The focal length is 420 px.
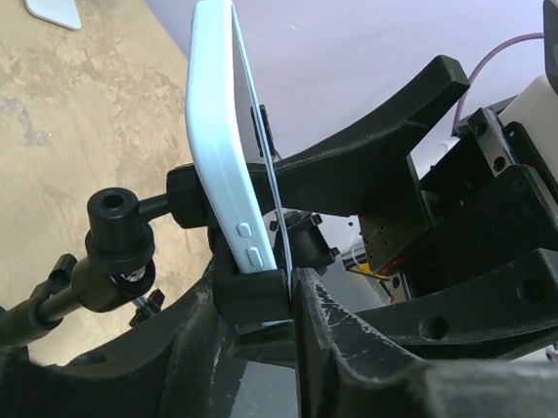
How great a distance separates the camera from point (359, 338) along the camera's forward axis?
0.280 feet

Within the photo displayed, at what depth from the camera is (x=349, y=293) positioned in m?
0.859

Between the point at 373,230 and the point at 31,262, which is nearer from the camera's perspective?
the point at 373,230

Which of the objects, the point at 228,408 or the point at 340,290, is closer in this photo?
the point at 228,408

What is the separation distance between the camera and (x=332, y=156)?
0.191 m

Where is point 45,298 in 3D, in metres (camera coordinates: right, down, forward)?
(-0.121, 0.046, 0.218)

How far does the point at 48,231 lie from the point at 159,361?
38.2 cm

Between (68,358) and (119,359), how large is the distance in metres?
0.354

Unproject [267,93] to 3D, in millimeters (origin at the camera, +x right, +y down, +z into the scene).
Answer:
(-21, -213, 773)

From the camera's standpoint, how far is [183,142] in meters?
0.622

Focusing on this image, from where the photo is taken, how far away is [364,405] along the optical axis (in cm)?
4.4

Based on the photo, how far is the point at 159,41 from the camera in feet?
2.190

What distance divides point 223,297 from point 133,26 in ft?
2.011

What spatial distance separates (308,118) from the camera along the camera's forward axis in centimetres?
78.4

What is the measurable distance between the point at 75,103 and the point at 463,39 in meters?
0.570

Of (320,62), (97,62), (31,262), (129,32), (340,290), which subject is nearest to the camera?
(31,262)

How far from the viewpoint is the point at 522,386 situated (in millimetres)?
32

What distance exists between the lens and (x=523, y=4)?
23.87 inches

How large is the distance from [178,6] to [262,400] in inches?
25.26

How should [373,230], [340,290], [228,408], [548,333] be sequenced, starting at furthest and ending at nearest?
[340,290] → [228,408] → [373,230] → [548,333]

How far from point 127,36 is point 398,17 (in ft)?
1.353

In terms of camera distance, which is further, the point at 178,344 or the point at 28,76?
the point at 28,76

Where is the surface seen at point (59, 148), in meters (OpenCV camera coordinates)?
(-0.231, -0.063, 0.443)
